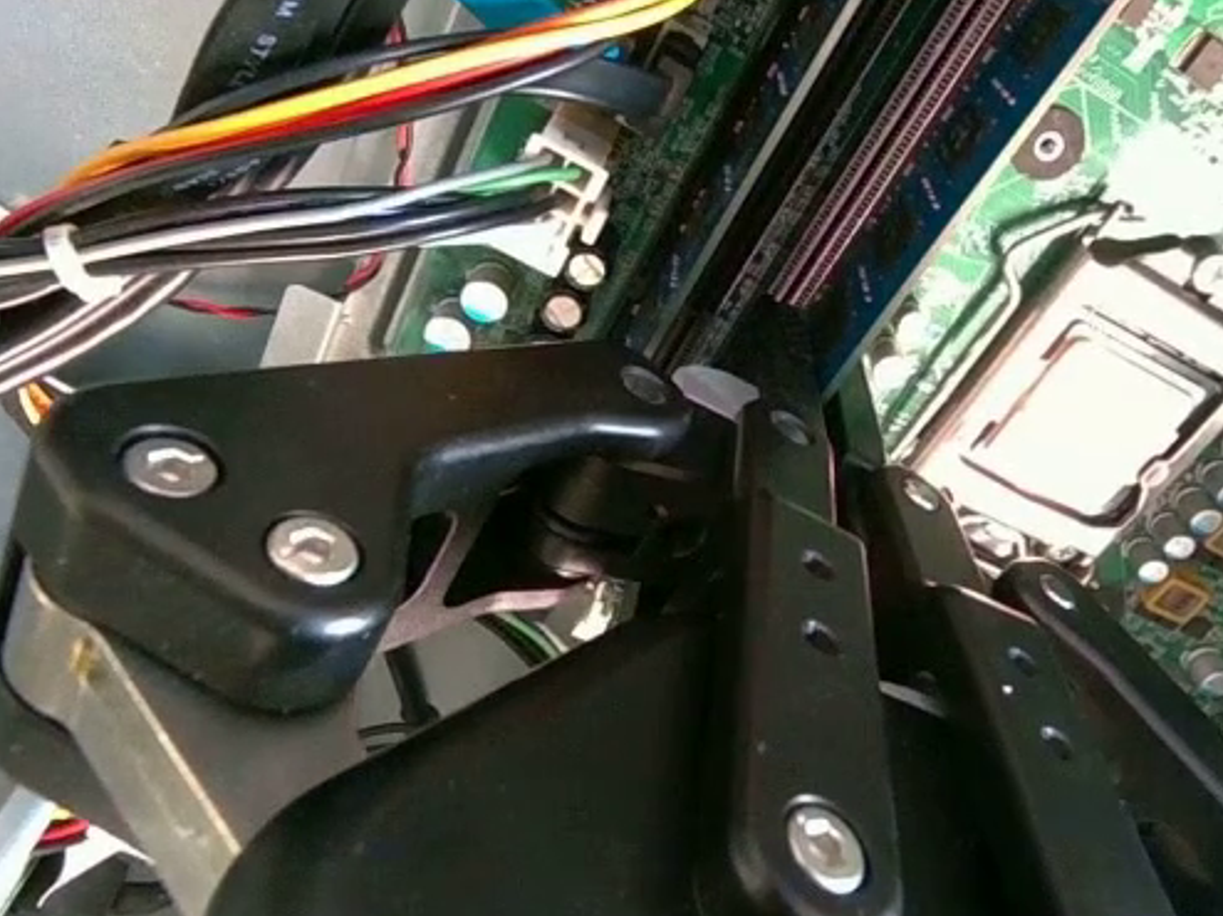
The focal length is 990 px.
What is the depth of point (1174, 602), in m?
0.202
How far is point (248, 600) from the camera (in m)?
0.067
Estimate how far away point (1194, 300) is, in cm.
16.9
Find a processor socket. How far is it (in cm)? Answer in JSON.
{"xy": [1110, 387], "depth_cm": 17.6}
